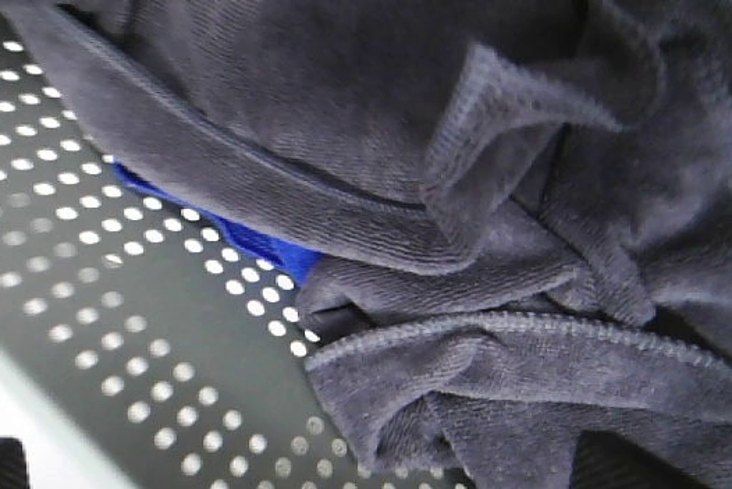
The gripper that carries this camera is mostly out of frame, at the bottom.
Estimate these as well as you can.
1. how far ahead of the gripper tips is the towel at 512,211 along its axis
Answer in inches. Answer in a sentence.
For the fingertips to be even with the towel at 512,211, the arm must advance 4 inches.
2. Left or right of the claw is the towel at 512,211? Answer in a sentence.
To reach the towel at 512,211, the hand has to go right.
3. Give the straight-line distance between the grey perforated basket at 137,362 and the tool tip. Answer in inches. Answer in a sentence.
From the end effector fingertips to the grey perforated basket at 137,362 it is 4 inches.
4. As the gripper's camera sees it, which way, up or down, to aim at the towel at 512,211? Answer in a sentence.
Pointing the TCP at the towel at 512,211 means moving it in the image up.
